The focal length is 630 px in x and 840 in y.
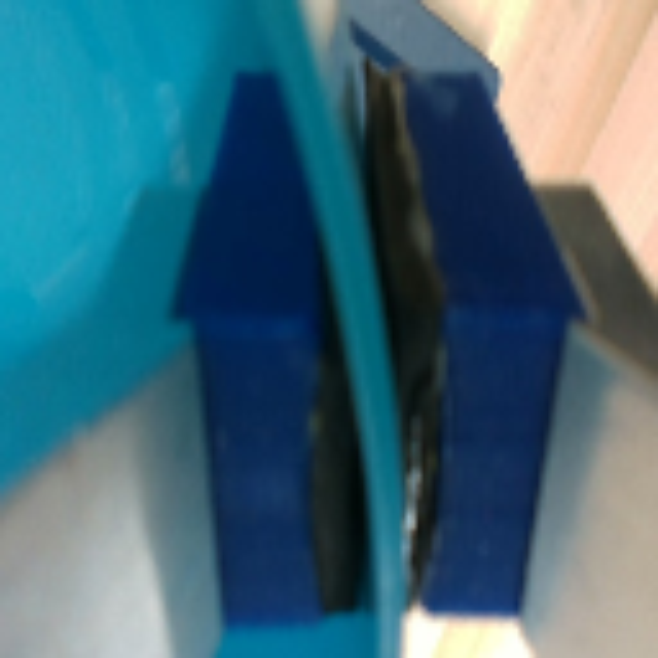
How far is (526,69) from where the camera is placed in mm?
393

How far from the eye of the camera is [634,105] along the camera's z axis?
410mm

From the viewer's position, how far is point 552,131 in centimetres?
40.3

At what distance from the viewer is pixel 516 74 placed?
1.291ft

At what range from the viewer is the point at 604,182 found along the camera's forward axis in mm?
421
